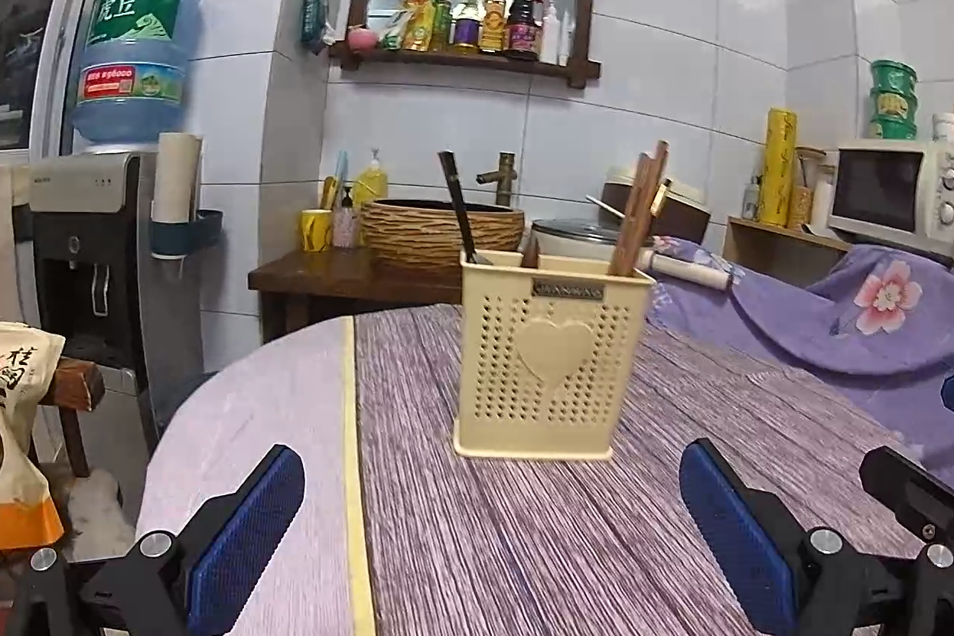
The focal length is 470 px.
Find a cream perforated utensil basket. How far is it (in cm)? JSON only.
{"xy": [551, 336], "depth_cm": 33.6}
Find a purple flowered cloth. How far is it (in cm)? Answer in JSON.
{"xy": [890, 322], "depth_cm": 64.7}
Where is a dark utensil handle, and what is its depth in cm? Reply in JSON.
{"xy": [444, 156], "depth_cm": 35.2}
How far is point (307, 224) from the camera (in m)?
1.146
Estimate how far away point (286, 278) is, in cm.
89.7
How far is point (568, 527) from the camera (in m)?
0.289
